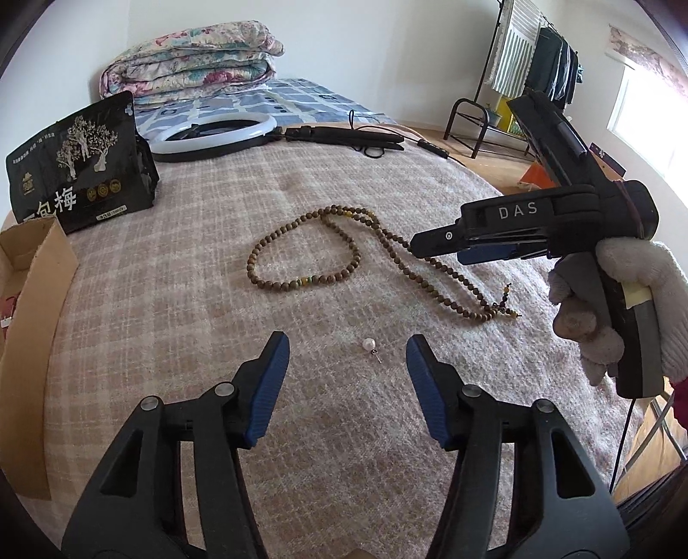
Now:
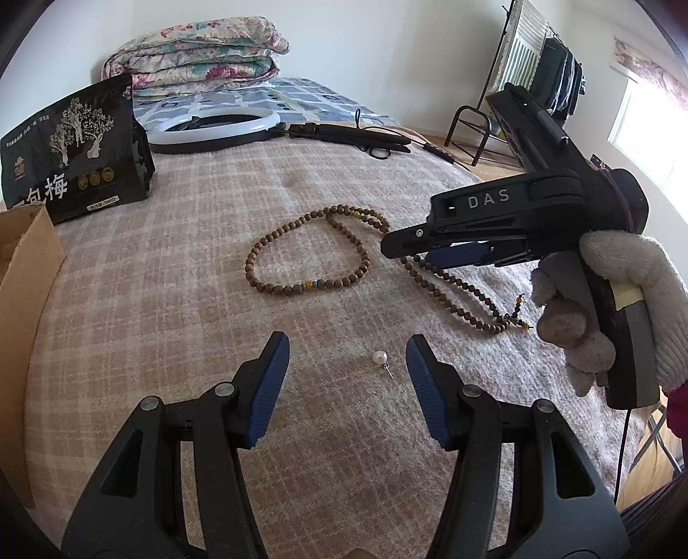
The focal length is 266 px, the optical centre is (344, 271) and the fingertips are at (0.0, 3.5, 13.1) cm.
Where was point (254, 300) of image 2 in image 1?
[256, 296]
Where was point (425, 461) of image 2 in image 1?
[411, 439]
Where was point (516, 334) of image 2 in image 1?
[504, 322]
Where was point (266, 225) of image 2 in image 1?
[265, 227]
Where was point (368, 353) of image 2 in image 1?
[358, 341]
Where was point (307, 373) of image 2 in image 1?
[303, 359]
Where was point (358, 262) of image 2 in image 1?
[350, 258]
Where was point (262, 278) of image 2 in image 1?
[262, 276]
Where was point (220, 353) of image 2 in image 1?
[226, 343]
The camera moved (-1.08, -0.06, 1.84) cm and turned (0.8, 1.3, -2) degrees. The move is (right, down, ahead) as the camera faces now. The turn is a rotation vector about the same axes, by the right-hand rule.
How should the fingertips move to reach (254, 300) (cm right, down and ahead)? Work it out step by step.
Same point in image 1: (256, 296)
Lens distortion: small
Without the rotation = (256, 296) rotated by (-0.8, -1.3, 2) degrees = (248, 297)
Parallax in x = 248 - 254 = -6 px, too small to triangulate
Depth: about 16.9 cm
Right of the camera: about -6.0 cm
Down from the camera: about 2.0 cm
Offset = (right, down, depth) - fingertips = (-6.0, 2.0, 16.9) - (0.0, 3.5, 13.1) = (-6.0, -1.5, 3.8) cm
Is that point where the fingertips would close? no
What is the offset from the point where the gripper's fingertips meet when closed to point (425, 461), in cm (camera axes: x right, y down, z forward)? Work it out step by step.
Same point in image 1: (411, 439)
Lens distortion: too large to triangulate
Depth: about 11.6 cm
Right of the camera: about 4.5 cm
Down from the camera: about 10.7 cm
Offset = (right, down, depth) - fingertips = (4.5, 10.7, 11.6) - (0.0, 3.5, 13.1) = (4.5, 7.2, -1.5) cm
Is that point where the fingertips would close? no
